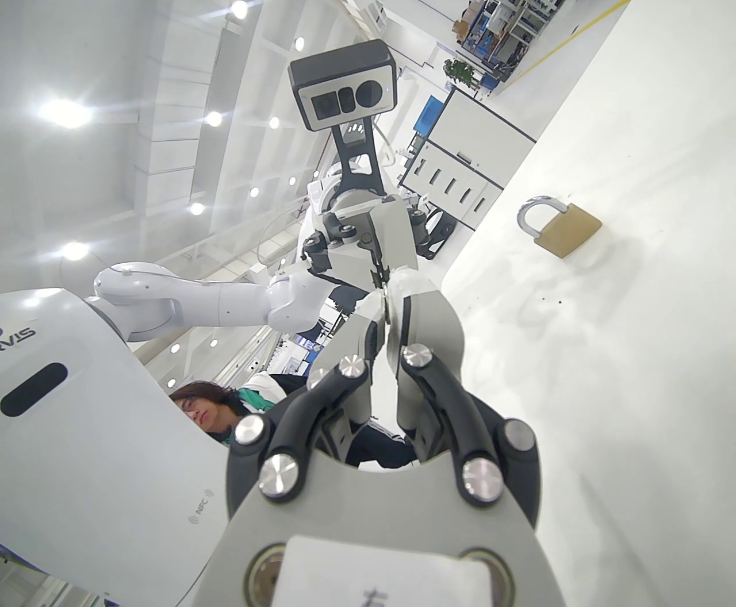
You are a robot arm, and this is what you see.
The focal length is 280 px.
[request] For this photo, is pixel (498, 306) or pixel (172, 375) closer to the camera?
[reply] I'd say pixel (498, 306).
[request] Could you figure out which of pixel (219, 368) and pixel (99, 46) is farther away?
[reply] Pixel (219, 368) is deeper.
[request] Find the distance between pixel (92, 111) and the camera. (in m)
[reply] It's about 2.34 m away.
[request] what is distance of pixel (639, 395) to the camera
(in m)
[reply] Its depth is about 0.14 m.
[request] What's the camera depth reading for pixel (644, 408)? (in m)
[reply] Around 0.14 m.
